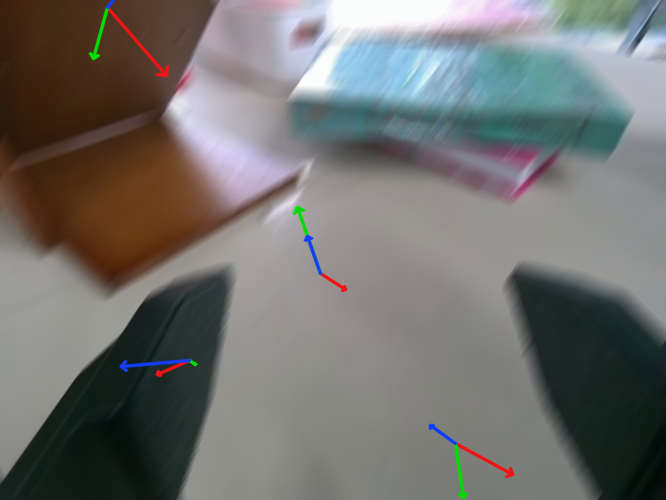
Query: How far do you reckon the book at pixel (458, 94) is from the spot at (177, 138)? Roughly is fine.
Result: 22 centimeters
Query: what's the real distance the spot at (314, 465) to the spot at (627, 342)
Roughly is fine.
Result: 11 centimeters
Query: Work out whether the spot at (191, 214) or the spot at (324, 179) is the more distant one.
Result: The spot at (324, 179)
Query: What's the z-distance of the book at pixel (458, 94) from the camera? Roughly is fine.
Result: 30 centimeters
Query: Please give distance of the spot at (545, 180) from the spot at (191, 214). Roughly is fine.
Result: 24 centimeters
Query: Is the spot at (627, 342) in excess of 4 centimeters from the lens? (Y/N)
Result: Y
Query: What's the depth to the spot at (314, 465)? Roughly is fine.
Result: 14 centimeters
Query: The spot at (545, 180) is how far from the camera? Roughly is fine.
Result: 29 centimeters
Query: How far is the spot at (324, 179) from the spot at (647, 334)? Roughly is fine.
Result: 24 centimeters
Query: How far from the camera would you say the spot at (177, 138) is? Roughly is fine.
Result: 32 centimeters
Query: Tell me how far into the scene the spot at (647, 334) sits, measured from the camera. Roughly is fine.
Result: 7 centimeters
